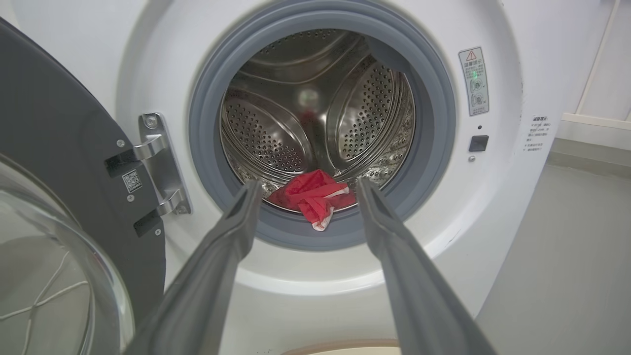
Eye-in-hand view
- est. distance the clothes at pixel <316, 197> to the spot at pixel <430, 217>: 19 cm
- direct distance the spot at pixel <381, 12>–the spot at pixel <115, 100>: 30 cm
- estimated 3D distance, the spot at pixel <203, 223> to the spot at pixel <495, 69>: 44 cm
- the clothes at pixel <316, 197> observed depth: 45 cm
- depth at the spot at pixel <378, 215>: 8 cm
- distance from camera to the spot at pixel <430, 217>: 39 cm
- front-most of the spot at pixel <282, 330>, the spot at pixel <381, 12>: the spot at pixel <381, 12>
